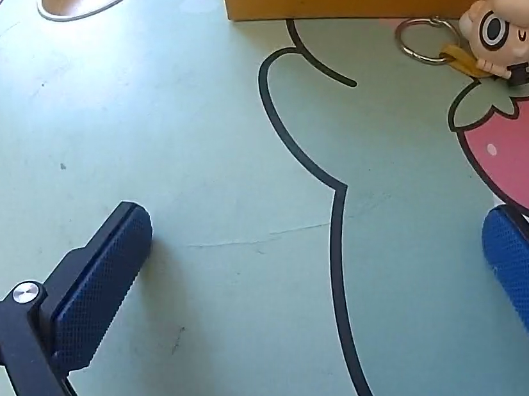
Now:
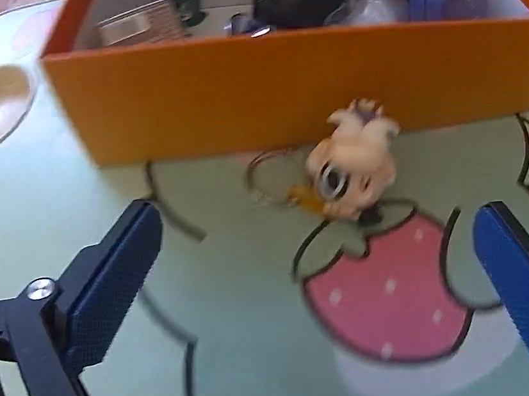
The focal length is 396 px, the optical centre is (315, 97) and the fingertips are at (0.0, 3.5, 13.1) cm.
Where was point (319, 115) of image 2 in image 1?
out of view
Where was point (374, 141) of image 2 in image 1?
out of view
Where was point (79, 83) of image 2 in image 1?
out of view
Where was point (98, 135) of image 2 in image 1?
out of view
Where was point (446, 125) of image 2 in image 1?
out of view
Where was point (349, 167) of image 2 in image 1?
[511, 16]
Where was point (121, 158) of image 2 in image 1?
[259, 12]
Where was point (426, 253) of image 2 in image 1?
out of view
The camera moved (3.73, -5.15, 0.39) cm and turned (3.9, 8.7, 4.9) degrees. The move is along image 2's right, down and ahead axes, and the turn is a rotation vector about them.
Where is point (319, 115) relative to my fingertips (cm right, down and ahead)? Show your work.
In image 1: out of view, so can't triangulate
Estimated depth ~ 16.7 cm
Right of the camera = (x - centre x) * depth / focal length = (319 - 315) * 16.7 / 396 = 0.2 cm
Down from the camera = (y - centre y) * depth / focal length = (115 - 97) * 16.7 / 396 = 0.8 cm
Offset = (right, down, depth) - fingertips = (0.2, 0.8, 16.7) - (0.0, 3.5, 13.1) = (0.2, -2.7, 3.6) cm
Between the fingers? no
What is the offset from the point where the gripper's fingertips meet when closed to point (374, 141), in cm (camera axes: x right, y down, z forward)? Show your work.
In image 1: out of view, so can't triangulate
Estimated depth ~ 14.0 cm
Right of the camera = (x - centre x) * depth / focal length = (374 - 315) * 14.0 / 396 = 2.1 cm
Down from the camera = (y - centre y) * depth / focal length = (141 - 97) * 14.0 / 396 = 1.6 cm
Offset = (right, down, depth) - fingertips = (2.1, 1.6, 14.0) - (0.0, 3.5, 13.1) = (2.1, -1.9, 0.9) cm
Between the fingers? maybe
